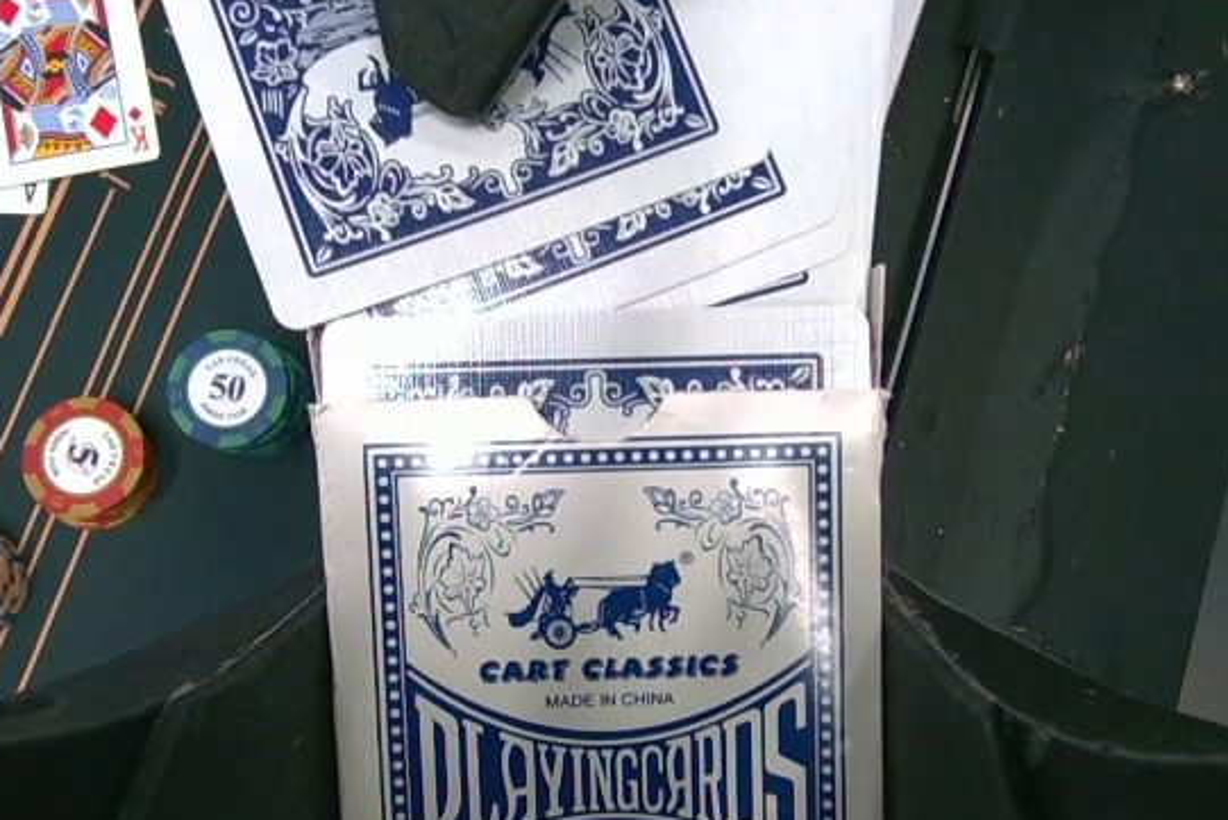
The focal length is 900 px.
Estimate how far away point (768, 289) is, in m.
0.10
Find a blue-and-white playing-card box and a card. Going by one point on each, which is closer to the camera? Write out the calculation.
Blue-and-white playing-card box: pixel (604, 648), depth ~ 10.1 cm
Card: pixel (51, 23), depth ~ 33.4 cm
Compare the depths: 10.1 < 33.4
Answer: blue-and-white playing-card box
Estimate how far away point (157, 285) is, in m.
0.33
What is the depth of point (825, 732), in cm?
6.8
